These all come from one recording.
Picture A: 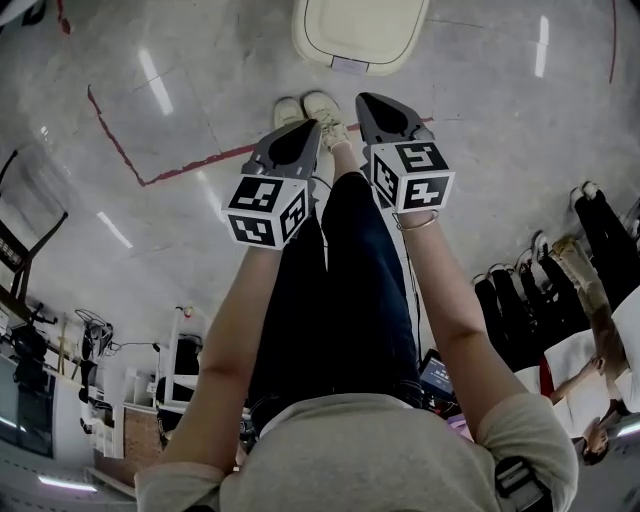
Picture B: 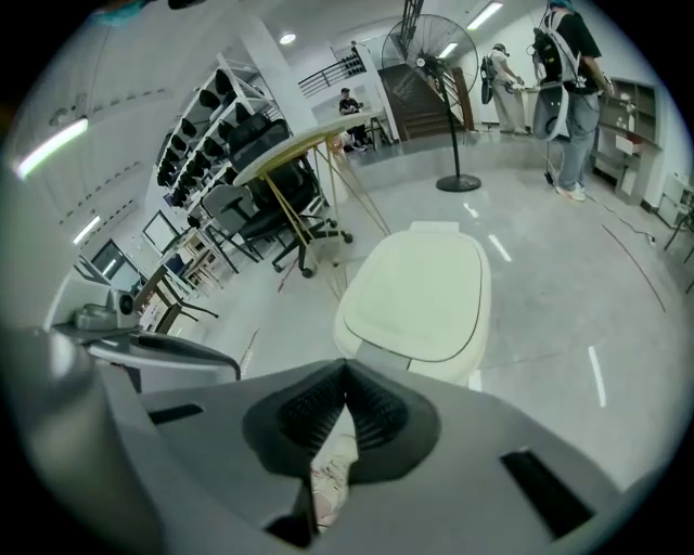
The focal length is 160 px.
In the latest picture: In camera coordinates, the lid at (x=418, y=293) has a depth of 22.5 cm.
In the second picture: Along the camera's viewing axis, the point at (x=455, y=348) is 15.7 cm out.
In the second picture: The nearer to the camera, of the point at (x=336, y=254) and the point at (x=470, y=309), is the point at (x=470, y=309).
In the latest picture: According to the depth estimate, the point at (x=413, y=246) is 28.7 cm from the camera.
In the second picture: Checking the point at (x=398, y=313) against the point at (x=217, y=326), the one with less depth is the point at (x=398, y=313).
